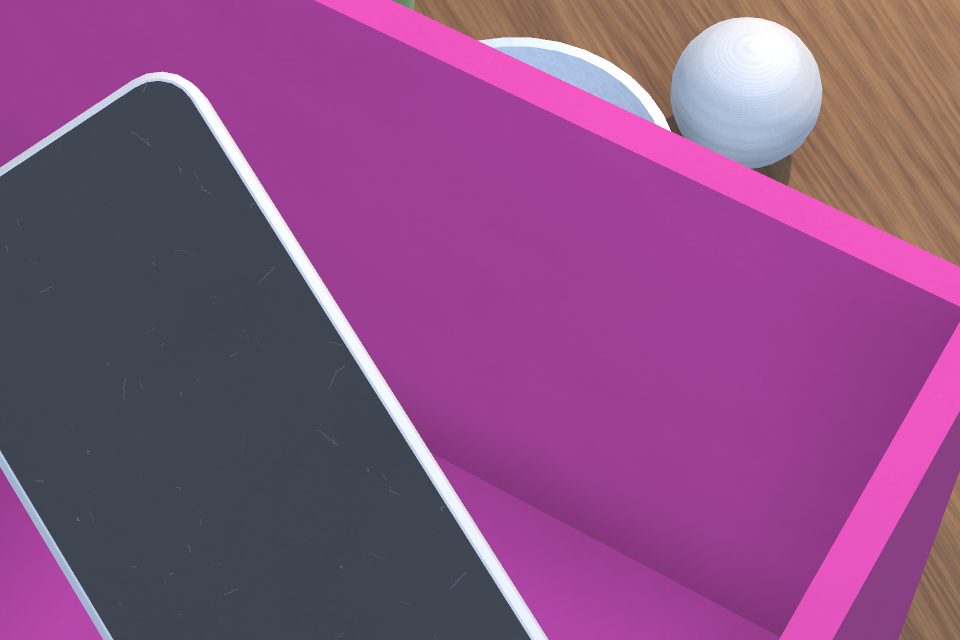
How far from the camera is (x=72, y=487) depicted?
0.426 meters

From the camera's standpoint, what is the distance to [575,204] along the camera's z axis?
0.449 m

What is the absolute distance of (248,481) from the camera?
423 mm

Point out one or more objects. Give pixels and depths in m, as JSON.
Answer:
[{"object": "ball", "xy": [747, 91], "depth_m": 0.597}]

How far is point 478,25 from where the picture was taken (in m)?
0.655

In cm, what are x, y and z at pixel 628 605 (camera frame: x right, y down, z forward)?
(3.6, 6.8, 55.9)

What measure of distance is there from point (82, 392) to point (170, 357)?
0.058 feet

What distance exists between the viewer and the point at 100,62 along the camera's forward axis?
511 mm

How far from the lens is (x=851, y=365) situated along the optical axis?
441 mm

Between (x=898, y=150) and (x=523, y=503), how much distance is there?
149 millimetres

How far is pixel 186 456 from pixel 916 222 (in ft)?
0.863

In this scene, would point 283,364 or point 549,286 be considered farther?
point 549,286

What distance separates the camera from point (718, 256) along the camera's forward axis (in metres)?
0.436

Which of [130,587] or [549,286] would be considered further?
[549,286]

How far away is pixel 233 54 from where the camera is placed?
47.6cm

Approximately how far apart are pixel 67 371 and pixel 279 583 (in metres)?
0.056

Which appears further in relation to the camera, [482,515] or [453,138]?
[482,515]

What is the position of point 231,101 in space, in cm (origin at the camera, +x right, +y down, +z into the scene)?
(-5.2, -4.6, 49.2)
